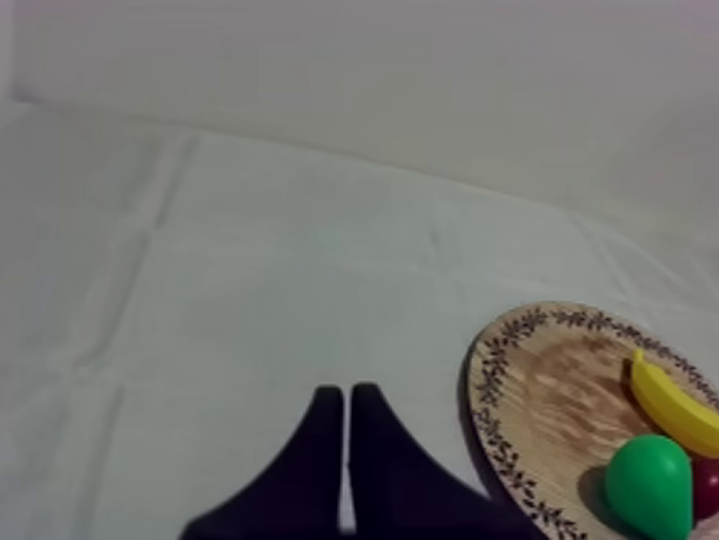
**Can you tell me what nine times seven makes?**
Nine times seven makes 63.

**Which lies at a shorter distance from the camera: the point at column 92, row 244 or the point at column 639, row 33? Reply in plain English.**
The point at column 92, row 244 and the point at column 639, row 33 differ in depth, and the closer of them is the point at column 92, row 244.

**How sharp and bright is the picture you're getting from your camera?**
The picture is rather dim and a bit soft, with little fine detail.

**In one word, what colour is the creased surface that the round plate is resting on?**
White

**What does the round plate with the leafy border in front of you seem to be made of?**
Wood, by the look of it

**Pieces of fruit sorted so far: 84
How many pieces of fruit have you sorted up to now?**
I've sorted 84 pieces of fruit so far.

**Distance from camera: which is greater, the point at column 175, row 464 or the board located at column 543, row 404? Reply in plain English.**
Of the point at column 175, row 464 and the board located at column 543, row 404, the one sitting further away is the board located at column 543, row 404.

